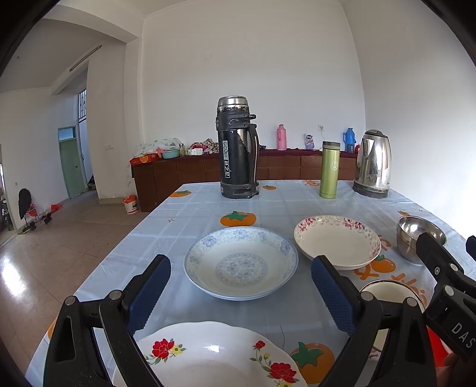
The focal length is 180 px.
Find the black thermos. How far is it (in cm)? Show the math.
Position in the image: (236, 149)
Endpoints: (218, 148), (259, 145)
Size in pixels = √((259 - 218)² + (148 - 145)²) = 41 px
Real size ≈ 12.8 cm
Distance = focal length · real size / size in pixels = 180 · 12.8 / 41 = 56.2 cm
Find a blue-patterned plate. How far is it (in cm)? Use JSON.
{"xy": [241, 263], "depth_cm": 29.2}
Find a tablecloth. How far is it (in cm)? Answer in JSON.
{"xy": [190, 214], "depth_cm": 49.9}
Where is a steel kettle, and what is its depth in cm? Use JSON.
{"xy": [373, 164], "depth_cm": 52.6}
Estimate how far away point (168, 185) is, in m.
2.435
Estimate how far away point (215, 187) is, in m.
0.739
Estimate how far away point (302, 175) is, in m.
2.223
